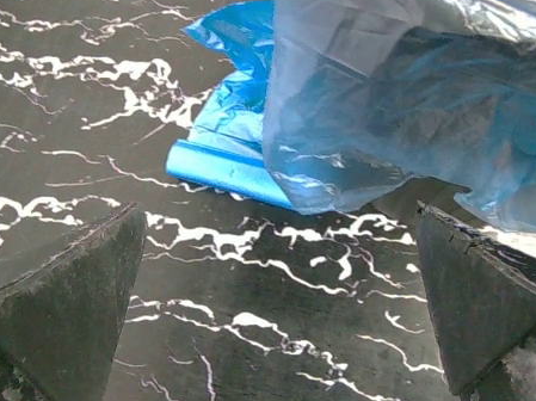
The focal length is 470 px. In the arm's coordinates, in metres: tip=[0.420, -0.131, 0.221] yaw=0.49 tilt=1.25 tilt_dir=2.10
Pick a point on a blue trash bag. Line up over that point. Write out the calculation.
Blue trash bag: pixel (468, 39)
Going straight down, the gripper lands at: (315, 290)
Error right in the picture ≈ 0.046 m
Error up in the picture ≈ 0.018 m
Picture right, in the arm's axes = (cos(yaw), sin(yaw)) = (cos(0.49), sin(0.49)) = (0.882, 0.471)
Picture up, in the arm's axes = (-sin(yaw), cos(yaw)) = (-0.471, 0.882)
Move = error right × picture right + error up × picture up = 0.046 × (0.882, 0.471) + 0.018 × (-0.471, 0.882) = (0.032, 0.038) m
Target = tip + move = (0.420, -0.131) + (0.032, 0.038) = (0.452, -0.093) m
Length of the move = √(0.032² + 0.038²) = 0.050 m
Lined up to begin with (within 0.02 m)? 0.050 ≥ 0.02, so no
